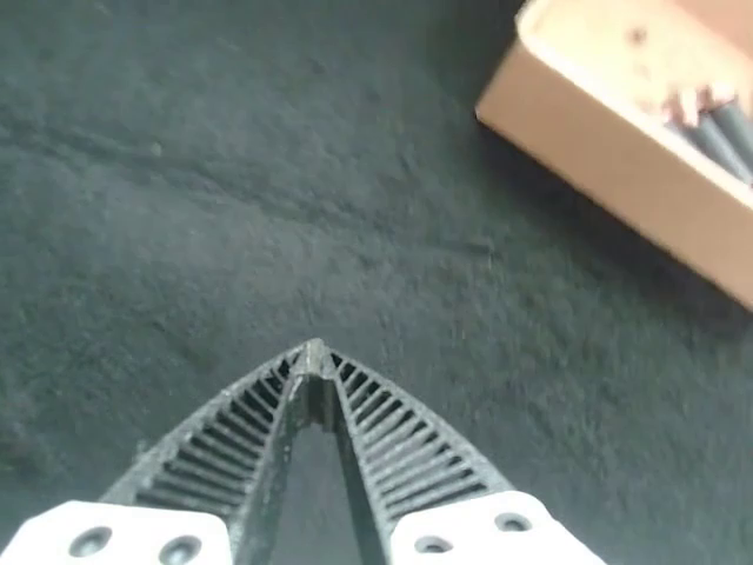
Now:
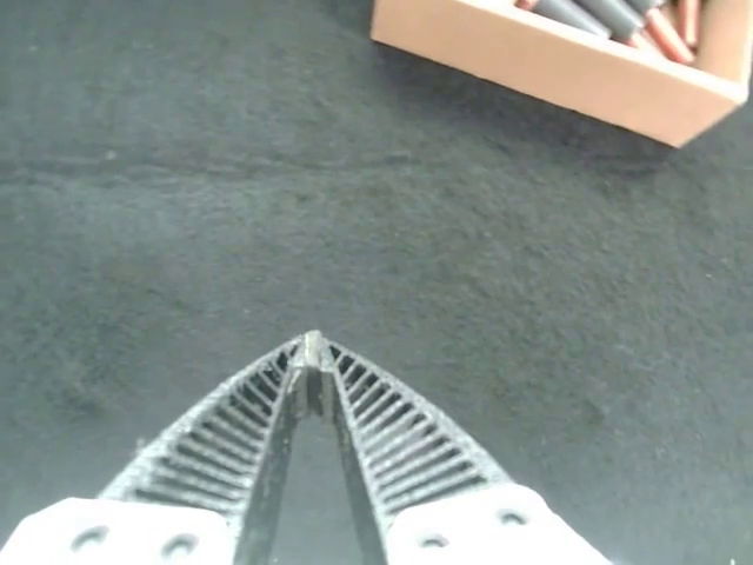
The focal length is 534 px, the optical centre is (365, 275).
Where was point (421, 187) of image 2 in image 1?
[499, 287]
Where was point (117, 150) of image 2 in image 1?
[165, 146]
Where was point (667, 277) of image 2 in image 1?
[743, 462]
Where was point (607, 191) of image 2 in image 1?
[693, 347]
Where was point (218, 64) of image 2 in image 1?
[305, 90]
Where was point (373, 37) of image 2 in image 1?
[478, 111]
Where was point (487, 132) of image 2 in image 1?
[578, 247]
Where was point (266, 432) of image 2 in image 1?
on the gripper
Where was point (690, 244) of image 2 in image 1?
out of view
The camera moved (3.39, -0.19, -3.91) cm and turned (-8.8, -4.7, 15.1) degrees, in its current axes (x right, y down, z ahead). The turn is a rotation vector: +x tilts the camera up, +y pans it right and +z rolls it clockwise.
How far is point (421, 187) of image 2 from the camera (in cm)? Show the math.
Same point in image 1: (499, 287)
Lens distortion: small
Corrected for the turn = (499, 287) rotated by (8.8, 4.7, -15.1) degrees = (536, 162)
Shift in x = 536 - 421 = 115 px
Pixels from centre = 536 - 365 = 171 px
Depth = (focal length × move right - pixels from centre × move ahead) / shift = (534 × 3.39 - 171 × (-3.91)) / 115 = (1810.26 - (-668.61)) / 115 = 2478.87 / 115 = 21.6 cm
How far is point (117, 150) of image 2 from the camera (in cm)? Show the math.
Same point in image 1: (165, 146)
Lens distortion: small
Corrected for the turn = (165, 146) rotated by (8.8, 4.7, -15.1) degrees = (168, 114)
Shift in x = 168 - 117 = 51 px
Pixels from centre = 168 - 365 = -197 px
Depth = (focal length × move right - pixels from centre × move ahead) / shift = (534 × 3.39 - (-197) × (-3.91)) / 51 = (1810.26 - 770.27) / 51 = 1039.99 / 51 = 20.4 cm
